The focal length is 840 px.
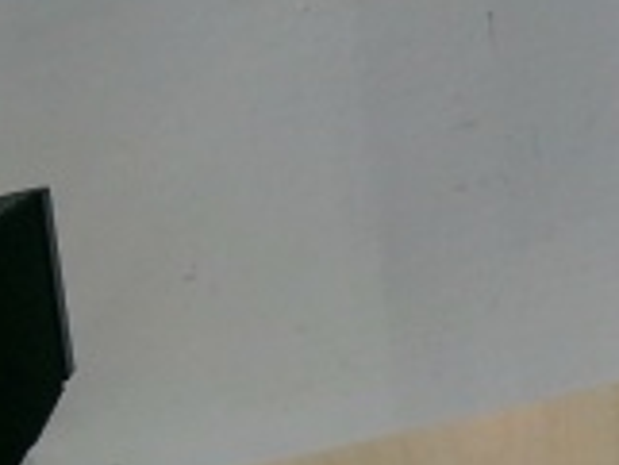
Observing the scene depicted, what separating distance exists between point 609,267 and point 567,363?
0.052 meters

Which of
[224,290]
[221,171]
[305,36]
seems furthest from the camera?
[224,290]

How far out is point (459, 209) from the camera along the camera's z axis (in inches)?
13.81

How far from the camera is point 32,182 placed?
1.079 feet

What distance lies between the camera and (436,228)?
0.353 meters

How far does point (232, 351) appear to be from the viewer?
370mm

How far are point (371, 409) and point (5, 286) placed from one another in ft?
1.035

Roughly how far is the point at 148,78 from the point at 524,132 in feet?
0.499

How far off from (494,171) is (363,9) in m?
0.088

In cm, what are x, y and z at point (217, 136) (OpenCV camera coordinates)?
(-3.5, -3.8, 32.7)

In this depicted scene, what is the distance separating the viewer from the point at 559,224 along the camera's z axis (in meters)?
0.358

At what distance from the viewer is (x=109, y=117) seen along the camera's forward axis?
0.320m

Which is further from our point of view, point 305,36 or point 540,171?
point 540,171

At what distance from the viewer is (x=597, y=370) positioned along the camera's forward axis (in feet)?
1.294

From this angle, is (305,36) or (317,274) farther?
(317,274)

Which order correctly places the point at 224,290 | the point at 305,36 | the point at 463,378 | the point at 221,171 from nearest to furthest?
1. the point at 305,36
2. the point at 221,171
3. the point at 224,290
4. the point at 463,378

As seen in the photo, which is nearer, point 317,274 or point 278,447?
point 317,274

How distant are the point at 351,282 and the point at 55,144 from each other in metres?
0.133

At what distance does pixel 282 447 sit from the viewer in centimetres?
39.6

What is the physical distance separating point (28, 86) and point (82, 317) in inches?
3.89

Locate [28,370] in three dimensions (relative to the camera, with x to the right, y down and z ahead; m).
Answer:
(-0.031, 0.015, 0.095)

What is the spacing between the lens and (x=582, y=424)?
42.5cm

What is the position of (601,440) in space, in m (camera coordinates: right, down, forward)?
(0.151, 0.106, 0.430)
